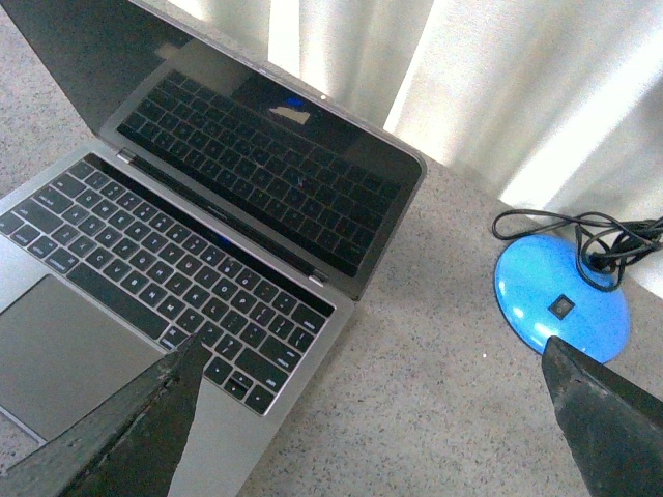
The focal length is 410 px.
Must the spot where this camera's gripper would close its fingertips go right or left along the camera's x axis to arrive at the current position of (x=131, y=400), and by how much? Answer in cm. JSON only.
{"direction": "left", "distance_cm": 4.4}

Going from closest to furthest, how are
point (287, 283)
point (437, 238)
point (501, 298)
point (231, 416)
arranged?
point (231, 416)
point (287, 283)
point (501, 298)
point (437, 238)

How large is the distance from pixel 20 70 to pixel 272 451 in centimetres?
46.5

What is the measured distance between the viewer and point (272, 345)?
1.057ft

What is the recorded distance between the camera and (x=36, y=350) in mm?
293

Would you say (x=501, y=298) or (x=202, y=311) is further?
(x=501, y=298)

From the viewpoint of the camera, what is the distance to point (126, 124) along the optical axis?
1.025 feet

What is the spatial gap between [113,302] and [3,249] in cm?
10.1

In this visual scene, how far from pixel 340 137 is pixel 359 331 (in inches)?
8.04

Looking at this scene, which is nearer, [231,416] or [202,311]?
[231,416]

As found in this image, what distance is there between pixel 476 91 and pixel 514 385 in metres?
0.272

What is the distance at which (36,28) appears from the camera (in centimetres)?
25.9

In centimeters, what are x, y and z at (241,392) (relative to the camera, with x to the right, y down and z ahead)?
(-6.6, 10.2, 30.0)

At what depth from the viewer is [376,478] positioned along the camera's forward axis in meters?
0.298

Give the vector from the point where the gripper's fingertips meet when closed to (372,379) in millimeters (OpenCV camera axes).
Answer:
(25, 79, 233)

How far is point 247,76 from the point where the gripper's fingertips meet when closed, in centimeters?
14.3

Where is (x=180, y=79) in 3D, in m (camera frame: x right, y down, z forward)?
(-0.080, -0.092, 0.217)

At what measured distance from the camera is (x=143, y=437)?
0.072 metres

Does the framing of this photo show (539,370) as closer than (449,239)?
Yes

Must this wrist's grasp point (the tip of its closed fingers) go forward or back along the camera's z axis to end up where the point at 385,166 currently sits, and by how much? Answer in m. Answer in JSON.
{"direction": "forward", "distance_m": 0.088}

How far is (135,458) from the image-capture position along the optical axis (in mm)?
70

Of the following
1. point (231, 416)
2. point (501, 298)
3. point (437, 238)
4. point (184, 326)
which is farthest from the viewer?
point (437, 238)

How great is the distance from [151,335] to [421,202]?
11.41 inches

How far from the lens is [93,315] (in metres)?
0.310

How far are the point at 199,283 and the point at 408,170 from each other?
219 mm

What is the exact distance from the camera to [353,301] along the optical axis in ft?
1.186

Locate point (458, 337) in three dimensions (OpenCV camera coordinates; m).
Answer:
(0.112, 0.074, 0.367)
